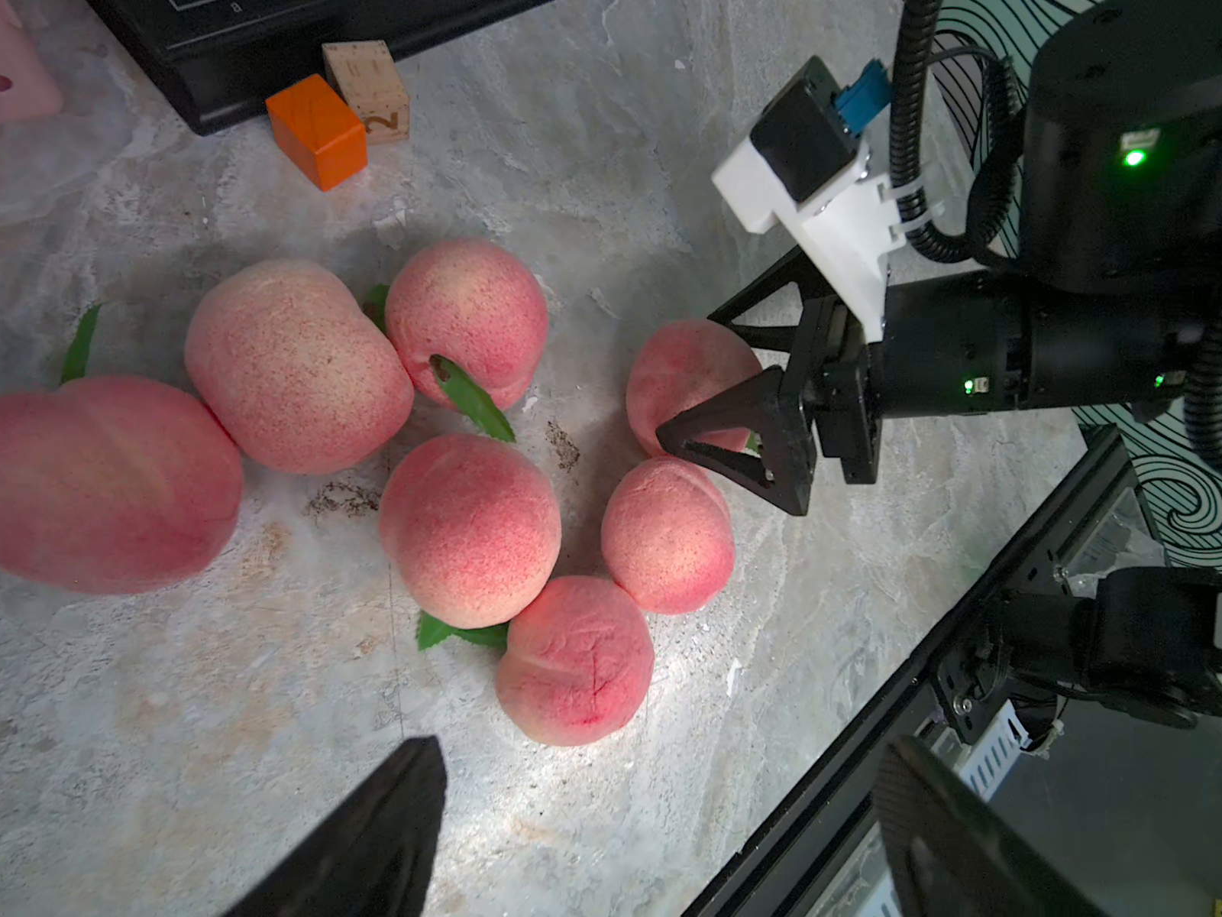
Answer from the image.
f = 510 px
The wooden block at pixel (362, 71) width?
Approx. 3.0 cm.
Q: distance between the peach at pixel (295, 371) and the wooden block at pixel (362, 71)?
Approx. 16.3 cm.
